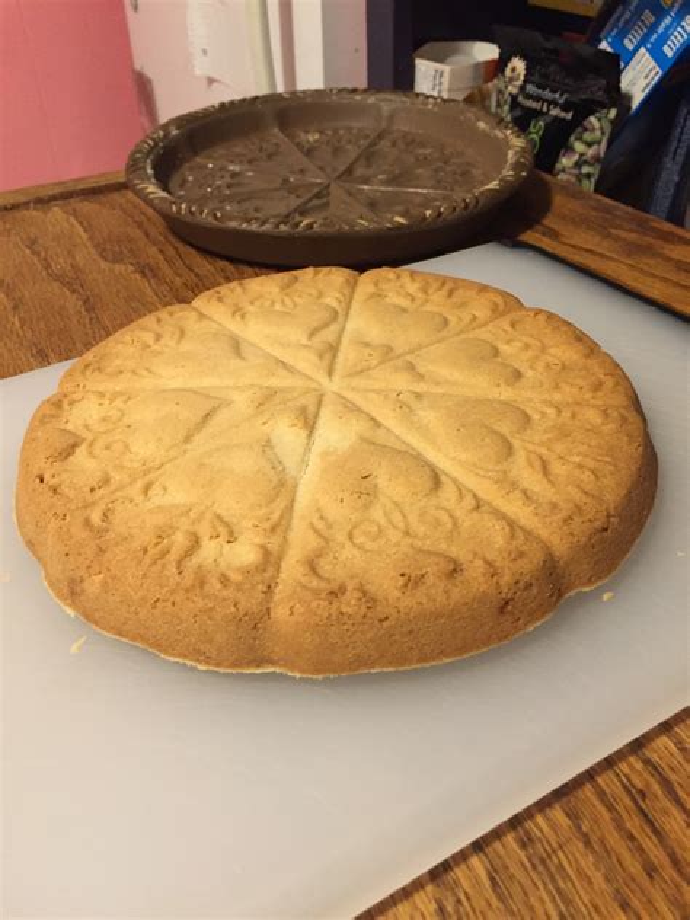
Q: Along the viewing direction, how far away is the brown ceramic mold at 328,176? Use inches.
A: The brown ceramic mold at 328,176 sits about 33 in away.
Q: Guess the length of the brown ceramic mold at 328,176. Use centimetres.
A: My estimate is 26 cm.
